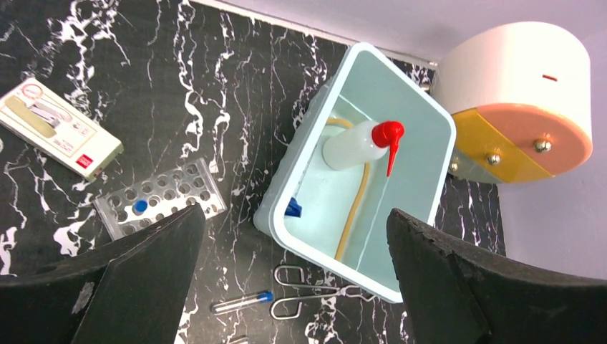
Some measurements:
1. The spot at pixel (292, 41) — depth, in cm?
53.5 cm
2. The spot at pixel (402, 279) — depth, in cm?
12.6 cm
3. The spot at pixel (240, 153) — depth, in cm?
46.0 cm
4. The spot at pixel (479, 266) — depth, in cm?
7.8 cm
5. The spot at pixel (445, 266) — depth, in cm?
9.0 cm
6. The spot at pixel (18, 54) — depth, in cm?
35.5 cm
